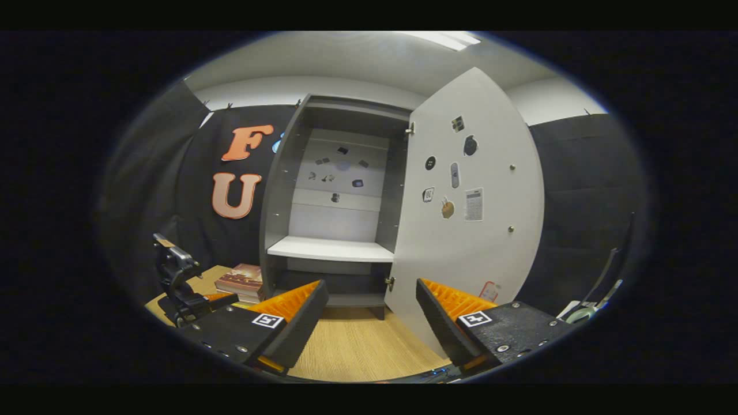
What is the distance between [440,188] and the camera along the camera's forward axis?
188mm

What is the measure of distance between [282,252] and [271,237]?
0.036 m

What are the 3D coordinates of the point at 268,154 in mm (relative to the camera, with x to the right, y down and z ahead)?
(-355, -230, 546)

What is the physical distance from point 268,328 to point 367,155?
0.444 meters

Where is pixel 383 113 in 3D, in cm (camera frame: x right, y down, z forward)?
(2.5, -21.4, 30.6)

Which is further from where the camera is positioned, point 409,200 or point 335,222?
point 335,222

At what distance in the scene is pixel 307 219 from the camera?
411 millimetres

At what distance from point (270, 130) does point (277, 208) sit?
1.531ft

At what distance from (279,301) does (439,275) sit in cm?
14.4

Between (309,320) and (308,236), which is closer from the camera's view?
(309,320)

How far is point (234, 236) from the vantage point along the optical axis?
496 millimetres

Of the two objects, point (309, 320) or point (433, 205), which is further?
point (433, 205)

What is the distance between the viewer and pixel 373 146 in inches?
17.42

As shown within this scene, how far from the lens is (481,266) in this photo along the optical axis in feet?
0.373

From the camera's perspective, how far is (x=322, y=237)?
419 millimetres

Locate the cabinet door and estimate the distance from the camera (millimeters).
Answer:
(470, 230), 133 millimeters

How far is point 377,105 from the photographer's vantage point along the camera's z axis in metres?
0.302

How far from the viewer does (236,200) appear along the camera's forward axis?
0.503 meters
